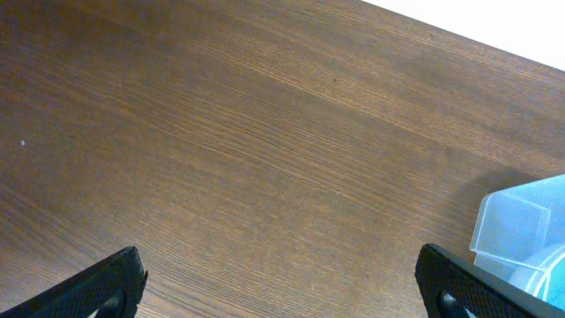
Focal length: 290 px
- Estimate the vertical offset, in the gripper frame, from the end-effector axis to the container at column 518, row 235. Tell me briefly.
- The gripper should go 14.0 cm down.
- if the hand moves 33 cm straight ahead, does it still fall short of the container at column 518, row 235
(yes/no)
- no
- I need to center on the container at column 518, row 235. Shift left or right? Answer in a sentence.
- Relative to my fingers, the container at column 518, row 235 is on my right.
